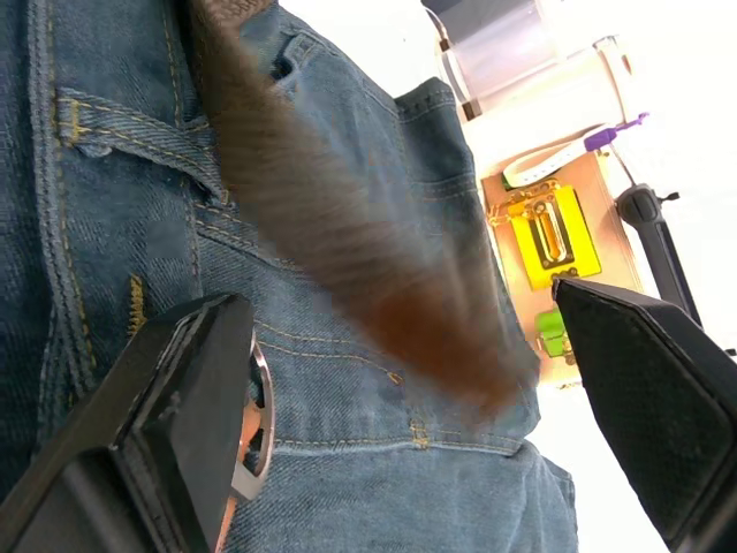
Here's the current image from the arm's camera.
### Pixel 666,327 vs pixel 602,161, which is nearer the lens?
pixel 666,327

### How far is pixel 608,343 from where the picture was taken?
approx. 8.0 centimeters

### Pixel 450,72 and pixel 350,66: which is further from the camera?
pixel 450,72

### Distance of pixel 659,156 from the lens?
approx. 56.9 centimeters

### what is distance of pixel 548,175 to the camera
approx. 50.6 centimeters

